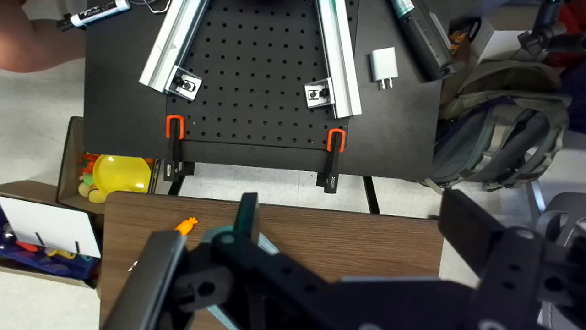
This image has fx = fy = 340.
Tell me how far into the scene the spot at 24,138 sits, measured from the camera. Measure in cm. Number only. 128.1
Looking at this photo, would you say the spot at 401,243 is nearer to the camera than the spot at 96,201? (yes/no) Yes
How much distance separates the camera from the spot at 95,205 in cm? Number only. 108.0
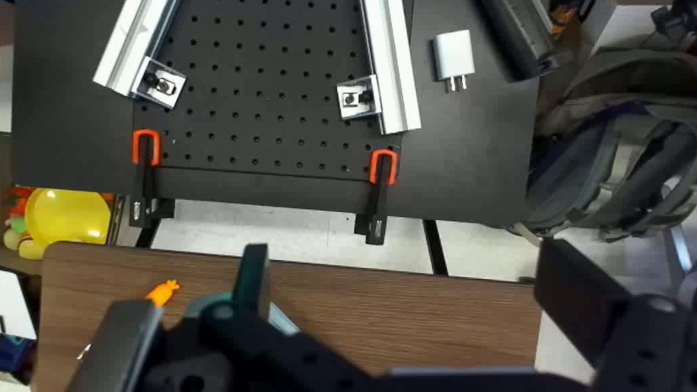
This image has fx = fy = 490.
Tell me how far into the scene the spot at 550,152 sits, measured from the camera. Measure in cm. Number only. 111.1
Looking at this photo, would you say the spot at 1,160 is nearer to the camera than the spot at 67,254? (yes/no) No
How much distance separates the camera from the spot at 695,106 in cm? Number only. 102.4
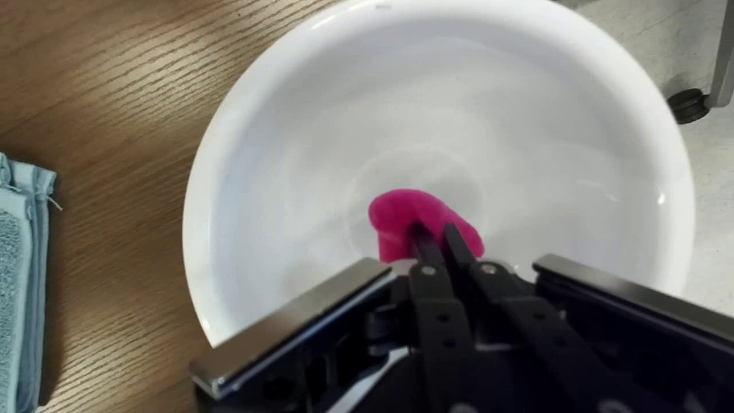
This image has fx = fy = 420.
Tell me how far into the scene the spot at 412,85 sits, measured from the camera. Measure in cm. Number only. 19.9
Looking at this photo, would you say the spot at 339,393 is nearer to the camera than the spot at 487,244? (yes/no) Yes
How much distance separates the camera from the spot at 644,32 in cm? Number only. 82.3
